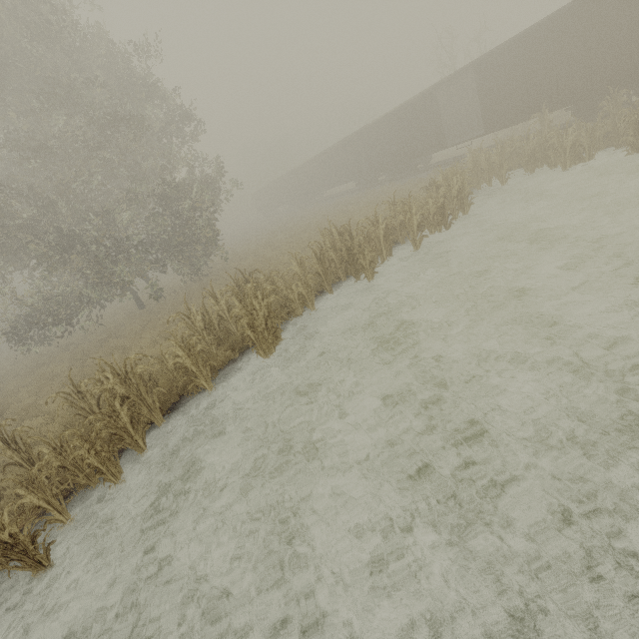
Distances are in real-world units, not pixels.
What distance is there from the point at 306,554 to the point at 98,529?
3946mm

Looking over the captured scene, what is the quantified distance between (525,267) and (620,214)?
10.7 ft

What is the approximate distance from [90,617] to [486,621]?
484cm

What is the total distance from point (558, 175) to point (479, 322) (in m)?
11.0

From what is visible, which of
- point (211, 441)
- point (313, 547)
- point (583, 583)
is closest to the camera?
point (583, 583)

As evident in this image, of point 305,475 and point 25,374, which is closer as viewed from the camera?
point 305,475

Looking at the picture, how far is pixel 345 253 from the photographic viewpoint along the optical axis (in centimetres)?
1033

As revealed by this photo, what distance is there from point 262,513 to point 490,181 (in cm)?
1655

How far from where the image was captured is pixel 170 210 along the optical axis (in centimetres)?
1831

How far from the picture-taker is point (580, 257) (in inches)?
296

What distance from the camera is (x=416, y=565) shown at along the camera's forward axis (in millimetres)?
3441

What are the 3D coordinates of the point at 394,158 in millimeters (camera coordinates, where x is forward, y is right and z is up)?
(25406, 5994, 12822)

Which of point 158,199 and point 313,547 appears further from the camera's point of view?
point 158,199

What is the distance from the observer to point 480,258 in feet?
30.9

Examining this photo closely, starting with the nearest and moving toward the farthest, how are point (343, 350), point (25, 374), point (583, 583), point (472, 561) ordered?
1. point (583, 583)
2. point (472, 561)
3. point (343, 350)
4. point (25, 374)

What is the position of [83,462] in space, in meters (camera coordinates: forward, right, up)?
(5.82, -4.30, -2.61)

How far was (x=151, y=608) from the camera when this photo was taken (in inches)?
158

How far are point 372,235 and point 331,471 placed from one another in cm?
816

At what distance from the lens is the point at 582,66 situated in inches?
541

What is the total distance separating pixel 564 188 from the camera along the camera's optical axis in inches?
463

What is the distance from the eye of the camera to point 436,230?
12023 mm

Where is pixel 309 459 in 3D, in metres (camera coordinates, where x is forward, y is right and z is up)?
(5.24, -0.17, -2.30)

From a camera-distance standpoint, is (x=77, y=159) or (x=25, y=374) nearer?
(x=77, y=159)
